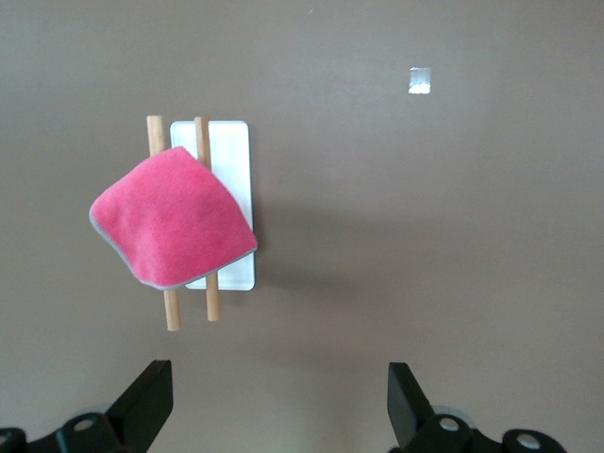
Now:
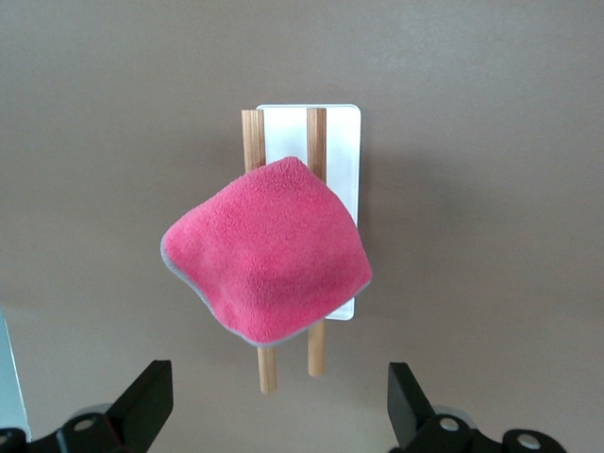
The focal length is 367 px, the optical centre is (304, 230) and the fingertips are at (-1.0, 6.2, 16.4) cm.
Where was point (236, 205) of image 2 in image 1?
[141, 177]
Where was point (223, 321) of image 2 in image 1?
[139, 276]
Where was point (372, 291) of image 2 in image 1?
[268, 265]
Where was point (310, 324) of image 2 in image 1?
[204, 274]
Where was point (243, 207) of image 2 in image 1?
[146, 178]
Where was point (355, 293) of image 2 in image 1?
[243, 255]
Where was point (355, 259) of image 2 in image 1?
[236, 224]
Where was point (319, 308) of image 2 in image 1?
[209, 260]
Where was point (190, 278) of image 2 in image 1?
[112, 240]
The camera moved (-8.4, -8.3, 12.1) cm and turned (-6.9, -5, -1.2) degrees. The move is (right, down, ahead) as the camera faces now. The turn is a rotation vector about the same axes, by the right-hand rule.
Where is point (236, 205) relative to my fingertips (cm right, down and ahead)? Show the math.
In image 1: (141, 177)
Lens distortion: small
Corrected for the turn = (141, 177) rotated by (6.9, 5, 1.2) degrees = (176, 130)
Shift in y = 130 - 205 = -75 px
Pixels from centre = 130 - 230 = -100 px
Depth = (focal length * move down - pixels from centre * move ahead) / shift = (367 * (-8.3) - (-100) * 12.1) / (-75) = (-3046.1 - (-1210)) / (-75) = -1836.1 / (-75) = 24.5 cm
Right of the camera = (x - centre x) * depth / focal length = (236 - 304) * 24.5 / 367 = -4.5 cm
Down from the camera = (y - centre y) * depth / focal length = (205 - 230) * 24.5 / 367 = -1.7 cm
Offset = (right, down, depth) - fingertips = (-4.5, -1.7, 24.5) - (-1.0, 6.2, 16.4) = (-3.5, -7.9, 8.1) cm
Between the fingers? no
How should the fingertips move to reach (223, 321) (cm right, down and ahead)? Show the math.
In image 1: (139, 276)
Lens distortion: small
Corrected for the turn = (139, 276) rotated by (6.9, 5, 1.2) degrees = (177, 228)
Shift in y = 228 - 321 = -93 px
Pixels from centre = 228 - 230 = -2 px
Depth = (focal length * move down - pixels from centre * move ahead) / shift = (367 * (-8.3) - (-2) * 12.1) / (-93) = (-3046.1 - (-24.2)) / (-93) = -3021.9 / (-93) = 32.5 cm
Right of the camera = (x - centre x) * depth / focal length = (223 - 304) * 32.5 / 367 = -7.2 cm
Down from the camera = (y - centre y) * depth / focal length = (321 - 230) * 32.5 / 367 = 8.1 cm
Offset = (right, down, depth) - fingertips = (-7.2, 8.1, 32.5) - (-1.0, 6.2, 16.4) = (-6.2, 1.9, 16.1) cm
Between the fingers? no
